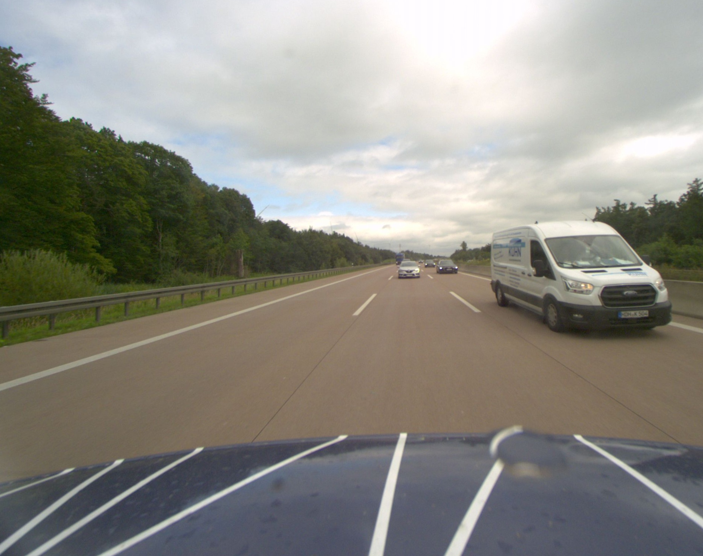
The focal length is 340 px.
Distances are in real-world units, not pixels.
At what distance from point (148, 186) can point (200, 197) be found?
1441cm

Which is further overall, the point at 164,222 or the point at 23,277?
the point at 164,222

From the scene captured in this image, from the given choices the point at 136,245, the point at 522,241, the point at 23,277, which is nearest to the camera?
the point at 522,241

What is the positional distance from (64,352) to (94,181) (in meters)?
56.0

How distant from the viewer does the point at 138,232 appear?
57231 mm

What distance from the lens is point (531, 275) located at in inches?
362

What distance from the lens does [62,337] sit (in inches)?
376

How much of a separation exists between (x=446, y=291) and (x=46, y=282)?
743 inches

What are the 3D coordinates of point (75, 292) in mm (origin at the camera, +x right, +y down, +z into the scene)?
(-12945, 638, 18817)

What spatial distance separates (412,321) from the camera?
9.01 m

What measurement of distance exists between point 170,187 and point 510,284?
2784 inches

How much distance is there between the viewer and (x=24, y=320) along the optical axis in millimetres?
9203

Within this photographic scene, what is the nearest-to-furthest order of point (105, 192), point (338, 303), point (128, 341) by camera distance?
point (128, 341) → point (338, 303) → point (105, 192)

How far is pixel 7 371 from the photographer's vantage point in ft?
22.4

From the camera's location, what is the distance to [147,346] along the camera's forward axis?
317 inches

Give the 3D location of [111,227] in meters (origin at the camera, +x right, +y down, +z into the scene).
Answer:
(-36.17, -8.03, 59.15)

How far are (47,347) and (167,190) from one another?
65.7 meters

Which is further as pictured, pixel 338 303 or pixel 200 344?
pixel 338 303

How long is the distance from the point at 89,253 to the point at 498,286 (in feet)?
114

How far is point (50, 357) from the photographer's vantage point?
7.70 m

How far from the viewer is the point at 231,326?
10.0 m

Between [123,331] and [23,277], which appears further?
[23,277]

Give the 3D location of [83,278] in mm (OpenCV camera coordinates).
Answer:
(-13019, -71, 19371)
